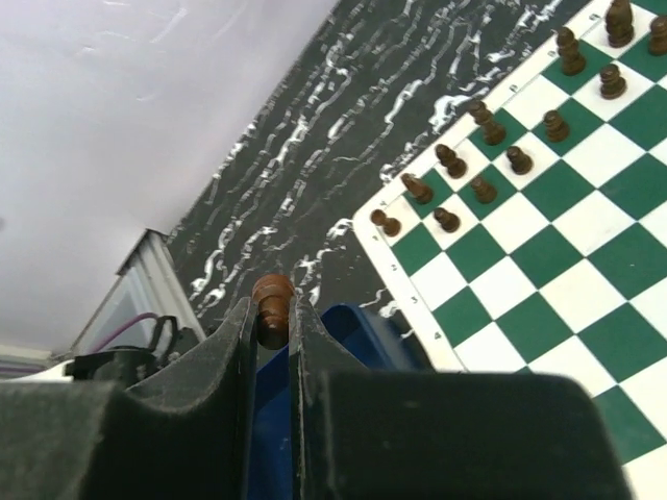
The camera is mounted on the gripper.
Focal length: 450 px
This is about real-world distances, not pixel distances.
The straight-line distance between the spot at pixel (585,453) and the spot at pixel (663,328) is 31.1 cm.
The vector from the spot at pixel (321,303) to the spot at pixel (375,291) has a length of 6.2 cm.
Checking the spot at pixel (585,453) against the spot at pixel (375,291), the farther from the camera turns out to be the spot at pixel (375,291).
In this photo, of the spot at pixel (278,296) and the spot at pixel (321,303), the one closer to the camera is the spot at pixel (278,296).
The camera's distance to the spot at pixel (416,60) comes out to 47.4 cm.
